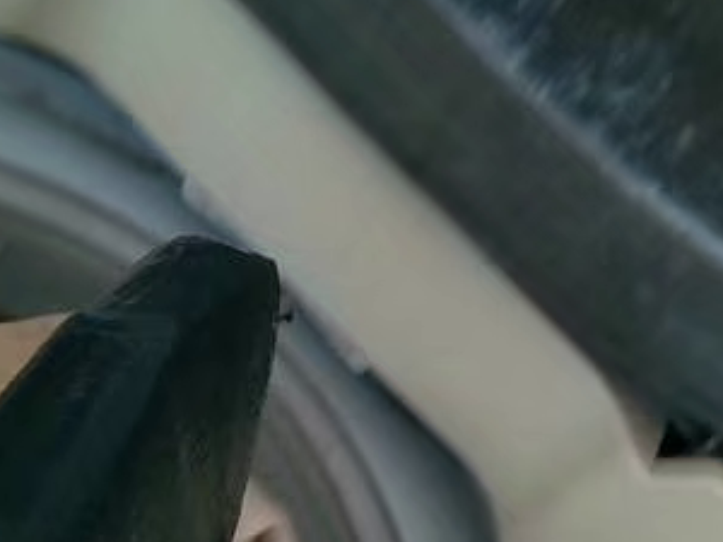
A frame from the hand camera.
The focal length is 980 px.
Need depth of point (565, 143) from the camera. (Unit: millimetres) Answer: 299 millimetres.
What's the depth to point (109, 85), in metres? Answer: 0.367 metres.
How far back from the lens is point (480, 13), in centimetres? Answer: 30.0 centimetres.
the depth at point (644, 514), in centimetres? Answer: 32.5 centimetres.
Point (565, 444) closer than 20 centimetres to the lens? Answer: Nope.
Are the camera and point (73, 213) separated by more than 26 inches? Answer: Nope.
